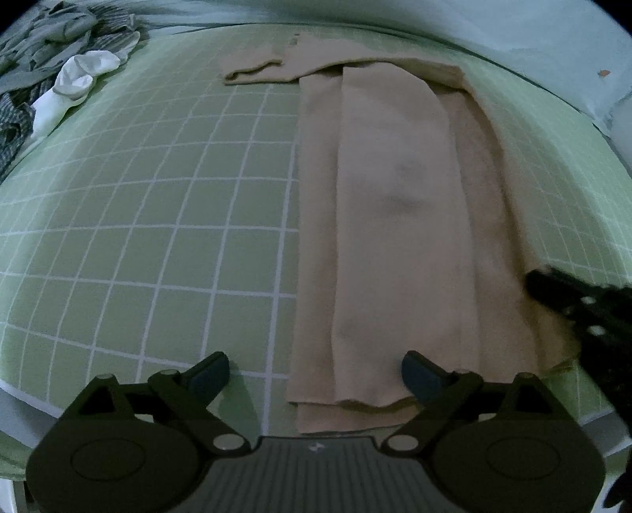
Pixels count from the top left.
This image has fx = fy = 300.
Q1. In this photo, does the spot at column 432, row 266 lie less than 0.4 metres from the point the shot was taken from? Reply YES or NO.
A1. YES

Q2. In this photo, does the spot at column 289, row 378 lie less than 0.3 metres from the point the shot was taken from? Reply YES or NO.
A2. YES

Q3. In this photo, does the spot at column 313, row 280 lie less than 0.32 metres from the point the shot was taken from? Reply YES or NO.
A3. YES

